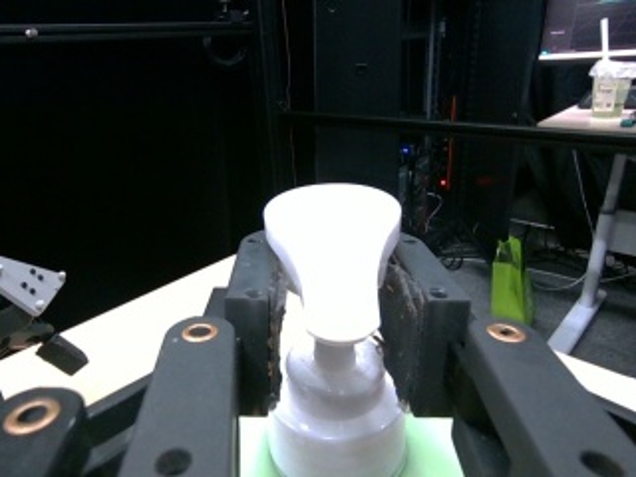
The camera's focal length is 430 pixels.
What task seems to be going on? The gripper seems to be grasping or lining up with the white pump top of a dispenser.
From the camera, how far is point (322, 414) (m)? Approximately 0.09 m.
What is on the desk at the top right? It is a plastic drink cup with a white straw.
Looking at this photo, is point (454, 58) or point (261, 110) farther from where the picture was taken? Point (454, 58).
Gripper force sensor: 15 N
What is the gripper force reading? The gripper force reading is 15 N.
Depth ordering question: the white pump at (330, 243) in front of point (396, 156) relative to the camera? Yes.
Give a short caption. A robot gripper closes around a white pump dispenser on a pale table, with dark equipment behind.
